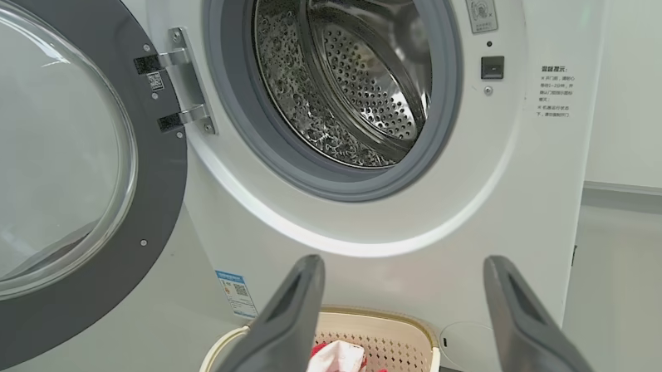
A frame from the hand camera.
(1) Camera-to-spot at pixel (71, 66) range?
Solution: About 45.6 cm.
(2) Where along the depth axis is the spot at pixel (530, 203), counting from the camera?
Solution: About 41.2 cm.
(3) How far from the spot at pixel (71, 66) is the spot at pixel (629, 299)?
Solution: About 89.6 cm.
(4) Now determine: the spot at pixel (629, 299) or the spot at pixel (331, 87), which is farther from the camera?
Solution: The spot at pixel (331, 87).
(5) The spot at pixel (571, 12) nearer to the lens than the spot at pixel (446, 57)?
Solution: Yes.
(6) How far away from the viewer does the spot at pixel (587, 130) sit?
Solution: About 36.2 cm.
